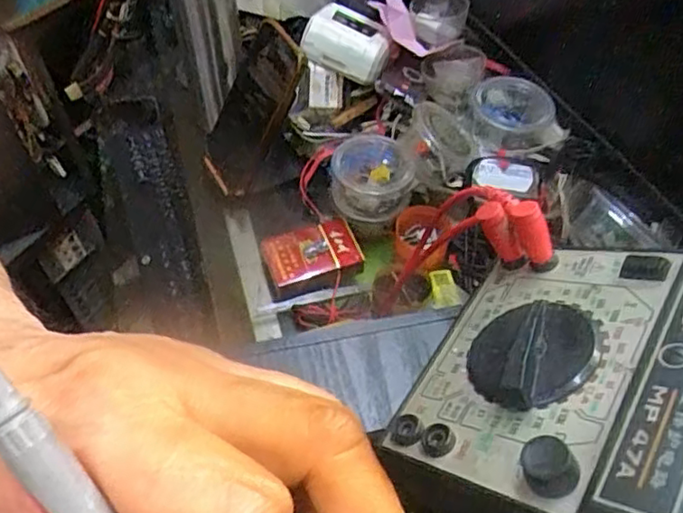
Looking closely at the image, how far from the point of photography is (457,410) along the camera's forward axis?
214 millimetres

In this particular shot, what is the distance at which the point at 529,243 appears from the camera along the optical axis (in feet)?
0.81

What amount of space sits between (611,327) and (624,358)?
1.4 centimetres

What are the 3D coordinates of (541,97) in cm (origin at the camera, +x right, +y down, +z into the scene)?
(19.0, -15.1, 59.7)

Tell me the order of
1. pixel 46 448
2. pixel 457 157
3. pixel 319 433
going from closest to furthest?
pixel 46 448, pixel 319 433, pixel 457 157

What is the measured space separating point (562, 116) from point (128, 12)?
0.64m

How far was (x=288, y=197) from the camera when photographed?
0.67 m

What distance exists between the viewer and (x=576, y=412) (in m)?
0.19

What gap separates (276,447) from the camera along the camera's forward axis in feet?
0.47

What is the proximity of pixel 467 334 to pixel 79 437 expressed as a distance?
5.88 inches

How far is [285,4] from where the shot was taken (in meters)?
0.68

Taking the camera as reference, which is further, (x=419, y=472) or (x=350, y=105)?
(x=350, y=105)

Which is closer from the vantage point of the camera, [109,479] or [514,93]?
[109,479]

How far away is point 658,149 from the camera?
1.706 feet

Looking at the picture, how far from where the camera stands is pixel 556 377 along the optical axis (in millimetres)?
204

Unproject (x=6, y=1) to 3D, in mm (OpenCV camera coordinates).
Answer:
(-442, -337, 830)

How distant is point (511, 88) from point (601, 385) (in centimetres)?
47.5

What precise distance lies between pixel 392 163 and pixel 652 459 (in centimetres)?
47.7

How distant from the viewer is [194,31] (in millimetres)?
639

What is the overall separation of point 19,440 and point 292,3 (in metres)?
0.63

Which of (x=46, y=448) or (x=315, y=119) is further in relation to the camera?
(x=315, y=119)

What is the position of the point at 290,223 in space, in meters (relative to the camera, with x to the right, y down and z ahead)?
(-0.052, -0.034, 0.645)

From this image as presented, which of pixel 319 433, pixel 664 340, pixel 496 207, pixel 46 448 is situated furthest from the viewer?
pixel 496 207
